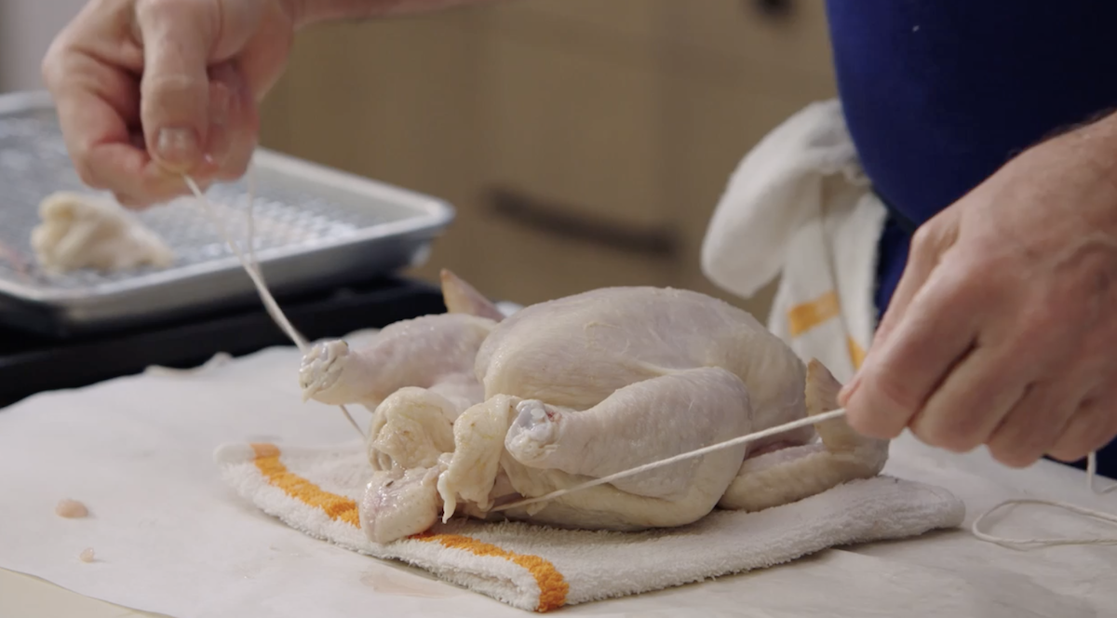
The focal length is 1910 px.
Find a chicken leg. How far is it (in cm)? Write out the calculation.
Pixel: (639, 430)
Opposite edges: (507, 449), (750, 417)
Apparent span = sqrt((750 - 507)^2 + (449 - 417)^2) = 245 px
Actual span: about 10.3 cm
Depth = focal length * actual span / apparent span = 1910 * 10.3 / 245 = 80.3 cm
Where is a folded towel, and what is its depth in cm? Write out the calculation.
Pixel: (579, 556)
Opposite edges: (222, 472), (959, 522)
Apparent span = sqrt((959 - 222)^2 + (522 - 472)^2) = 739 px
Actual span: about 31.8 cm
Depth = focal length * actual span / apparent span = 1910 * 31.8 / 739 = 82.2 cm
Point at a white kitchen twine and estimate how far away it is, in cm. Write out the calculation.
Pixel: (256, 273)
Opposite edges: (184, 174), (361, 436)
Apparent span = sqrt((361 - 184)^2 + (436 - 174)^2) = 316 px
Actual span: about 15.2 cm
Depth = focal length * actual span / apparent span = 1910 * 15.2 / 316 = 91.9 cm
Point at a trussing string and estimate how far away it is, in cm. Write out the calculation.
Pixel: (679, 458)
Opposite edges: (495, 508), (843, 411)
Apparent span = sqrt((843 - 495)^2 + (508 - 411)^2) = 361 px
Actual span: about 14.8 cm
Depth = focal length * actual span / apparent span = 1910 * 14.8 / 361 = 78.3 cm
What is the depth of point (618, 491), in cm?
81.5
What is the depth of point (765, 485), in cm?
85.3
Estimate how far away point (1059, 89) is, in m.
0.92
